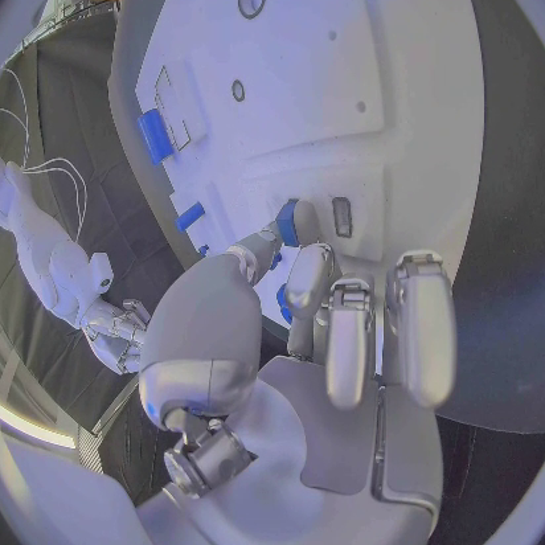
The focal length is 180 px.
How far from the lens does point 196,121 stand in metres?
0.139

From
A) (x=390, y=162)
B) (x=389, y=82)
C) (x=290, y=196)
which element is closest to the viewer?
(x=389, y=82)

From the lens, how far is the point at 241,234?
0.710ft

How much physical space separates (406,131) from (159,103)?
24.5 cm

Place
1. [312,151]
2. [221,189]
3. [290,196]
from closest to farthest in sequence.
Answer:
[312,151], [290,196], [221,189]

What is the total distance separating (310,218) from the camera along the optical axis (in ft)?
0.379

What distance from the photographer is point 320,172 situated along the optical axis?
0.329 feet

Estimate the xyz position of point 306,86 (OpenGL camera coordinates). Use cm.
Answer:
(1.7, 7.8, -7.3)

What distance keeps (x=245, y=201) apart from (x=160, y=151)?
0.149 meters

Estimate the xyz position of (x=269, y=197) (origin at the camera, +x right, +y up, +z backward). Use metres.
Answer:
(-0.003, 0.050, -0.143)

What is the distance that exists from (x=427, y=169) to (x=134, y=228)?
121.6 cm

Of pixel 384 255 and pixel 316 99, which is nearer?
pixel 316 99

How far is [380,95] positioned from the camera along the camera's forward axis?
0.056m

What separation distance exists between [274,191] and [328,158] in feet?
0.166

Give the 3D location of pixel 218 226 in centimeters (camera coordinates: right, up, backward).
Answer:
(-6.9, 4.6, -22.1)

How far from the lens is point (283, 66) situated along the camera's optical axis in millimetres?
73

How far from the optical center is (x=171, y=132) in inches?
7.03

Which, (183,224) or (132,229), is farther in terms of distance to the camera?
(132,229)

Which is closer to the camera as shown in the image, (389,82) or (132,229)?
(389,82)

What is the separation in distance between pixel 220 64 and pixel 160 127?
14.9cm

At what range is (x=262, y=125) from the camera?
0.104m

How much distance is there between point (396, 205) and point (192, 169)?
23.1 cm

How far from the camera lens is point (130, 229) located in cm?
85.0
